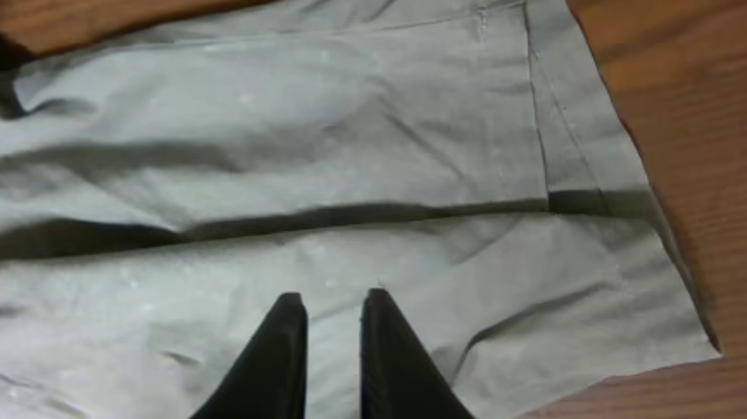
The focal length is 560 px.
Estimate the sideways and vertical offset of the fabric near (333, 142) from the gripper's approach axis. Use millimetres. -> Move the gripper 1 mm to the left and 34 mm down.
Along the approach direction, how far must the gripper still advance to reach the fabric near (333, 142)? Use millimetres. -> 147 mm or so.
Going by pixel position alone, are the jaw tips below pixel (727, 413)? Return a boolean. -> False.
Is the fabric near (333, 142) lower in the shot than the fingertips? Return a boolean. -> False.
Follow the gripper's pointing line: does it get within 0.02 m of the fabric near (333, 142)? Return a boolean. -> false
